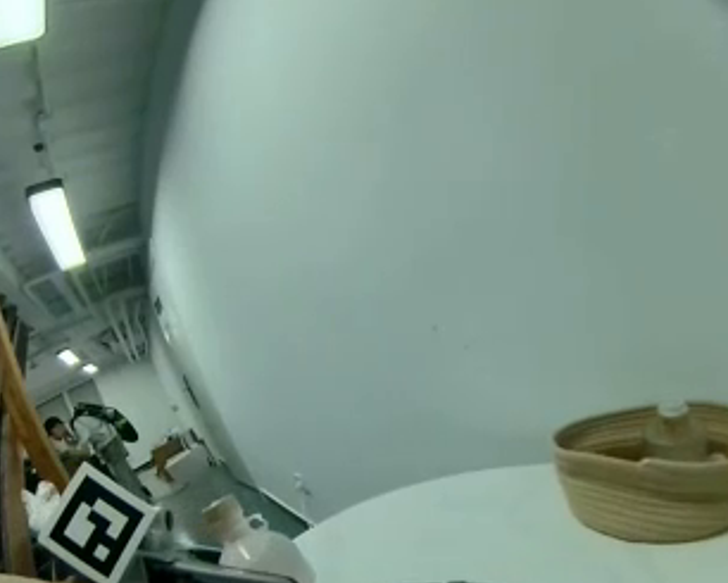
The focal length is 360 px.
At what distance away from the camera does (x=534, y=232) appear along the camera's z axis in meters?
0.422

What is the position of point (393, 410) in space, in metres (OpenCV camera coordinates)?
(0.061, 0.257, 0.758)

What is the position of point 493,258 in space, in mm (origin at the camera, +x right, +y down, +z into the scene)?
(172, -51, 479)

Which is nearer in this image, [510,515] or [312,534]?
[510,515]

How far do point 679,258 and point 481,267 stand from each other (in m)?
0.255

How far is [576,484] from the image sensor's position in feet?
0.948

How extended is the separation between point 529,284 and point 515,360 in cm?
11.4

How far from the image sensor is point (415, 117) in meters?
0.541

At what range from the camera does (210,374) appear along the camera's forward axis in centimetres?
235.6

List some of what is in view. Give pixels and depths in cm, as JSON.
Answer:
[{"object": "woven basket", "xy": [660, 467], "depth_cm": 21.4}, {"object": "small bottle", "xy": [210, 515], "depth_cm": 25.6}]

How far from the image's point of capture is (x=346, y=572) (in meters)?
0.368

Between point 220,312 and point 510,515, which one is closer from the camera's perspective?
point 510,515

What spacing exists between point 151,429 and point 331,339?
510.5 centimetres

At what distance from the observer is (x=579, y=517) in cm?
28.6

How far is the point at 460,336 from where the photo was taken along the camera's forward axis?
55.5 cm

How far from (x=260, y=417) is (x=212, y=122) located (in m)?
1.267

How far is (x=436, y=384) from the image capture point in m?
0.624

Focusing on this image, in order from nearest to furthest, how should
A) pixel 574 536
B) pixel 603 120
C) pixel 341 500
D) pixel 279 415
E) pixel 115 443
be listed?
pixel 574 536 < pixel 603 120 < pixel 341 500 < pixel 279 415 < pixel 115 443
